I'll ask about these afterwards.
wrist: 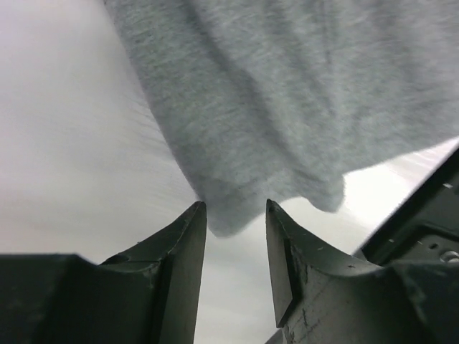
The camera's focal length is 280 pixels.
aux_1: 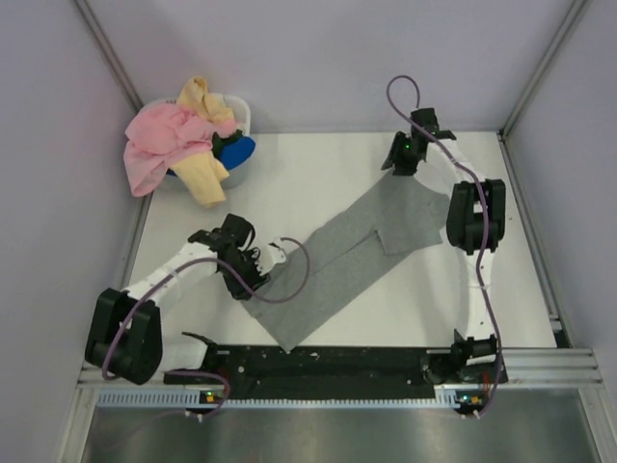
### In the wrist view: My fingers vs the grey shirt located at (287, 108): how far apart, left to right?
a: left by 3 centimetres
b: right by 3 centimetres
b: right by 3 centimetres

